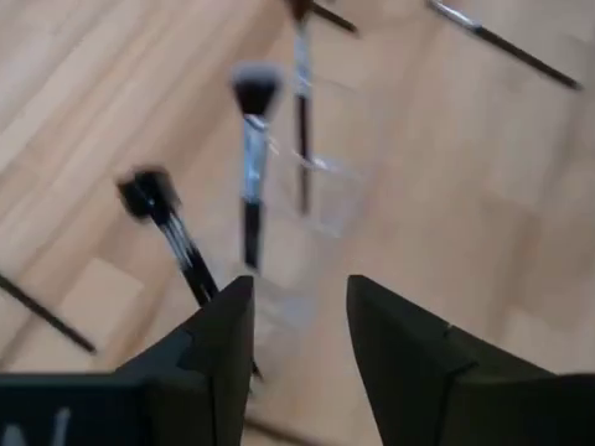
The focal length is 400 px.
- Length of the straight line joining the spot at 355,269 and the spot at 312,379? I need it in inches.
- ~3.1 in.
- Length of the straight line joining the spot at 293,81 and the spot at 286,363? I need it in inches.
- ~8.7 in.
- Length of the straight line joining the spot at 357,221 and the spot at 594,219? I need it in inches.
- ~7.1 in.
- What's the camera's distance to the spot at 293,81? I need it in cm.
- ~33.1 cm.
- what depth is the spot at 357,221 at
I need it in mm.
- ~294 mm.
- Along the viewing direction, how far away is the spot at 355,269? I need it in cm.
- ~28.2 cm.
